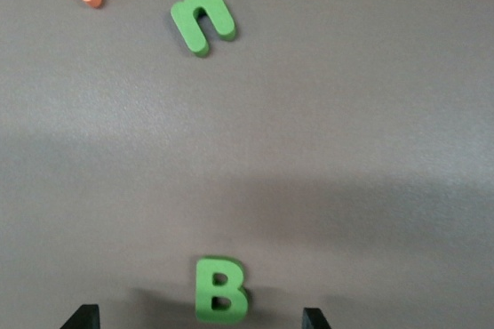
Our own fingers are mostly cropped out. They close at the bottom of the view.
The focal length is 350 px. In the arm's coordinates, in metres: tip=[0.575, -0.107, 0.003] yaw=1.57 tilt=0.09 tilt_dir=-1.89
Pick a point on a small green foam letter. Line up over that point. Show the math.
Small green foam letter: at (221, 293)
Spot straight below the gripper: (201, 323)
Offset right in the picture ≈ 0.010 m
Offset up in the picture ≈ 0.015 m
Picture right, in the arm's axes = (cos(yaw), sin(yaw)) = (cos(1.57), sin(1.57)) = (0.001, 1.000)
Picture up, in the arm's axes = (-sin(yaw), cos(yaw)) = (-1.000, 0.001)
Move = offset right * picture right + offset up * picture up = 0.010 * (0.001, 1.000) + 0.015 * (-1.000, 0.001) = (-0.015, 0.010) m
Goal = tip + move = (0.575, -0.107) + (-0.015, 0.010) = (0.560, -0.097) m
Length of the move = sqrt((-0.015)^2 + 0.010^2) = 0.018 m
Lined up already (within 0.02 m)? 0.018 < 0.02, so yes
